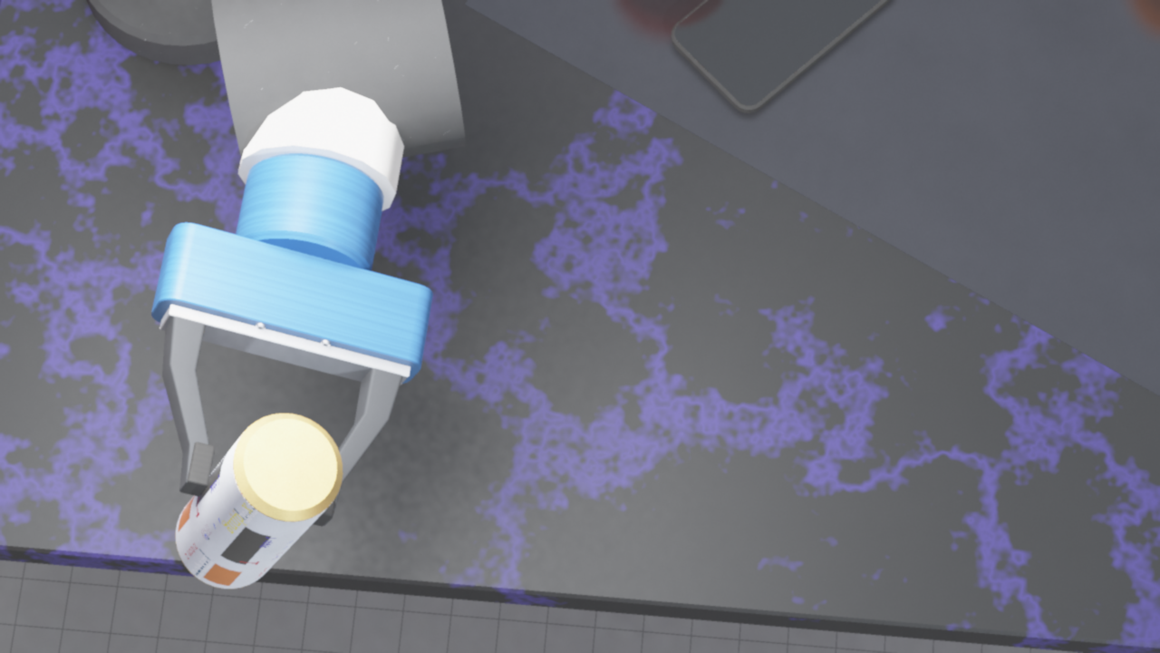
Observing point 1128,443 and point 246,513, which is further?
point 1128,443

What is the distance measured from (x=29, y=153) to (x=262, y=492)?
47.2 centimetres

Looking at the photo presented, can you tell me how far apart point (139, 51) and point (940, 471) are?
0.55 meters

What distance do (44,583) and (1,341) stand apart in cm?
61.0

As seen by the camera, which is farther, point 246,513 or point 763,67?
point 763,67

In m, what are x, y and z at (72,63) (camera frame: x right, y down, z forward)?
(-0.314, -0.163, 1.663)

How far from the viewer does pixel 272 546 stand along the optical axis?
1294 millimetres

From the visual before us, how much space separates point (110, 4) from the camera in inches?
64.49

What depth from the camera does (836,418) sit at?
1.58m

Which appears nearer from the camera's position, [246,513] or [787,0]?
[246,513]

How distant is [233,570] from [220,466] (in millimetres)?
72

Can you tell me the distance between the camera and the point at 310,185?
1349mm

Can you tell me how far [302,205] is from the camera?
4.411 ft

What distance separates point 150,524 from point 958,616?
0.47 meters

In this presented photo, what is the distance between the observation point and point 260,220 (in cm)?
134.7

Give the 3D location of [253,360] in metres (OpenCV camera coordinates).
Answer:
(-0.194, 0.020, 1.595)

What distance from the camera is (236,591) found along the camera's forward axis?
7.108 ft

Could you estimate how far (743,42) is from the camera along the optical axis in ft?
5.43

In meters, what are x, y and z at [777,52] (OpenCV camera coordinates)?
(0.122, -0.169, 1.654)

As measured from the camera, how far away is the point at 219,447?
1.58 m

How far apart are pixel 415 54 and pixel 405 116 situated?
0.109 ft
